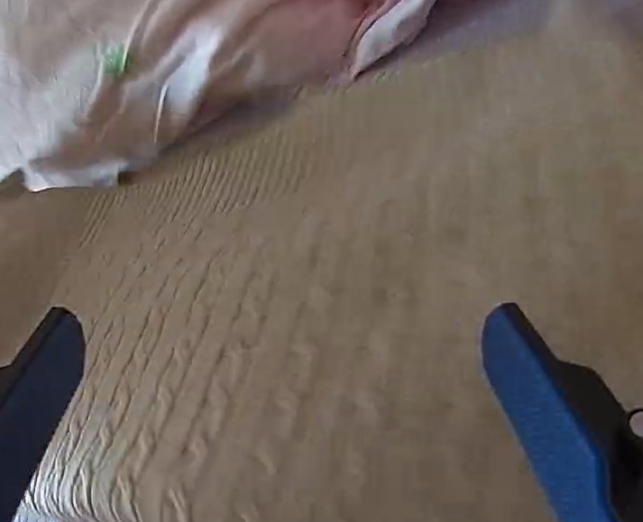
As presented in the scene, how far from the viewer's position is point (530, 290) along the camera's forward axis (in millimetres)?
189

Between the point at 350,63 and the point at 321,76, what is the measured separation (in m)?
0.02

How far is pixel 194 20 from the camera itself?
0.26 m

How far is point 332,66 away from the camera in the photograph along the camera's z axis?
0.918 feet

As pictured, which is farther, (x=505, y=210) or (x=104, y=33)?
(x=104, y=33)

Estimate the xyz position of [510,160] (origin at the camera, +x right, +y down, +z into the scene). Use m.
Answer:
(0.080, -0.040, 0.220)

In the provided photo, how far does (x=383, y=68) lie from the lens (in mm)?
287

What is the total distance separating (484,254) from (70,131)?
0.26m

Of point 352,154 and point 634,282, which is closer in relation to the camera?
point 634,282

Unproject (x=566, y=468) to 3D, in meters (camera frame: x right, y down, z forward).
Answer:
(0.040, 0.035, 0.081)

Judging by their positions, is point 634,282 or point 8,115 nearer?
point 634,282

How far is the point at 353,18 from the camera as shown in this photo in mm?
270

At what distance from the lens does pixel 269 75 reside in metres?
0.27

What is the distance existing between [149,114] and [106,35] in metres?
0.05

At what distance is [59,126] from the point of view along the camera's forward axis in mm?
316

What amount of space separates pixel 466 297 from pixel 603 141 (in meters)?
0.09

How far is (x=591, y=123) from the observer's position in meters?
0.21

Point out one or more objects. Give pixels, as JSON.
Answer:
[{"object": "cream knitted garment", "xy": [341, 302]}]
